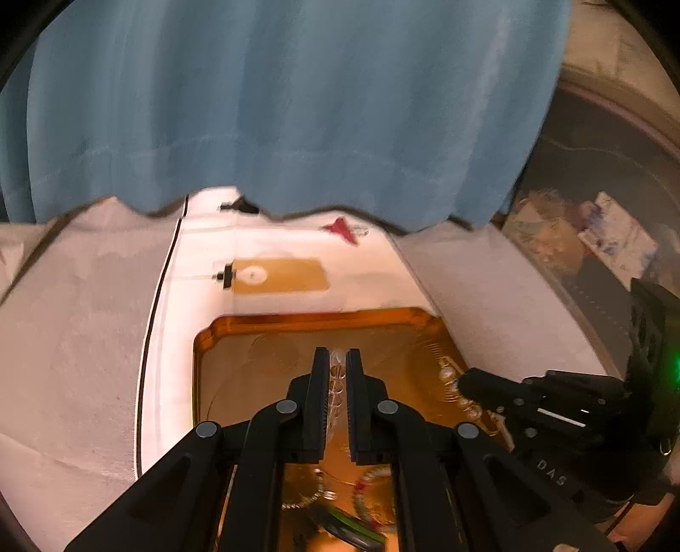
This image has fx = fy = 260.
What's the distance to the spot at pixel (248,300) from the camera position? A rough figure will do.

About 26 centimetres

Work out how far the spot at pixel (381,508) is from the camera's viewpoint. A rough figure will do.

About 14 centimetres

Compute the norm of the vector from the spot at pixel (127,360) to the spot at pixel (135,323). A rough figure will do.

About 4 centimetres

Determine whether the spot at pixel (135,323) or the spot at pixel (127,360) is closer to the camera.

The spot at pixel (127,360)

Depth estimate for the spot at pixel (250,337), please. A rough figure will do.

About 23 centimetres

